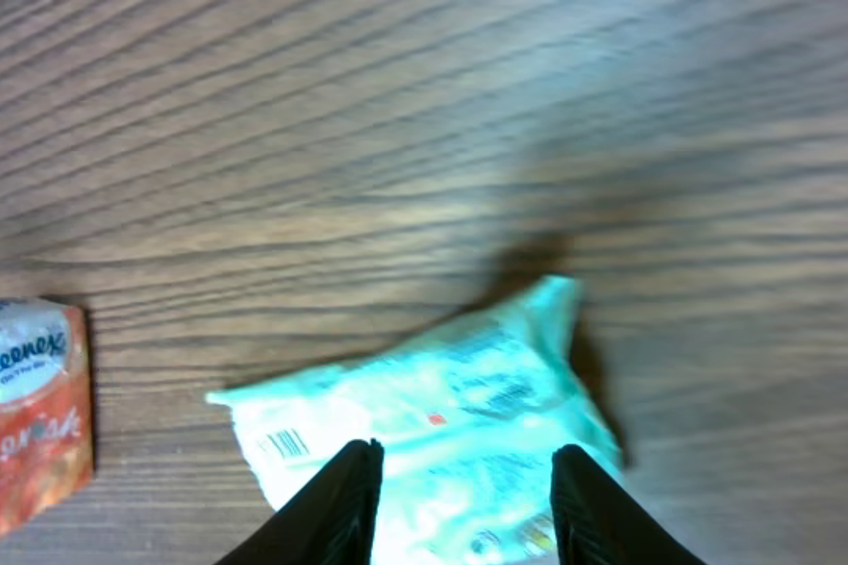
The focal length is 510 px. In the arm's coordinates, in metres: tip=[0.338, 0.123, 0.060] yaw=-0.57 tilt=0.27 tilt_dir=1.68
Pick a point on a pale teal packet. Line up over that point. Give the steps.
Pale teal packet: pixel (471, 402)
Where the gripper would land: (497, 375)
Error right in the picture: about -0.008 m
Error up in the picture: about -0.008 m
Picture right, in the arm's axes = (cos(yaw), sin(yaw)) = (cos(-0.57), sin(-0.57)) = (0.842, -0.540)
Picture up, in the arm's axes = (-sin(yaw), cos(yaw)) = (0.540, 0.842)
Move = error right * picture right + error up * picture up = -0.008 * (0.842, -0.540) + (-0.008) * (0.540, 0.842) = (-0.011, -0.002) m
New position = tip + move = (0.338, 0.123) + (-0.011, -0.002) = (0.327, 0.121) m
Length of the move = sqrt((-0.011)^2 + (-0.002)^2) = 0.011 m
Lined up before the move (within 0.02 m)? 0.011 < 0.02, so yes
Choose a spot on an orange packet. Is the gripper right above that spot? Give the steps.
Orange packet: pixel (30, 411)
Where the gripper would land: (497, 375)
Error right in the picture: about -0.161 m
Error up in the picture: about -0.027 m
Picture right, in the arm's axes = (cos(yaw), sin(yaw)) = (cos(-0.57), sin(-0.57)) = (0.842, -0.540)
Picture up, in the arm's axes = (-sin(yaw), cos(yaw)) = (0.540, 0.842)
Move = error right * picture right + error up * picture up = -0.161 * (0.842, -0.540) + (-0.027) * (0.540, 0.842) = (-0.150, 0.064) m
New position = tip + move = (0.338, 0.123) + (-0.150, 0.064) = (0.188, 0.187) m
Length of the move = sqrt((-0.150)^2 + 0.064^2) = 0.163 m
Lined up (within 0.02 m)? 0.163 >= 0.02, so no
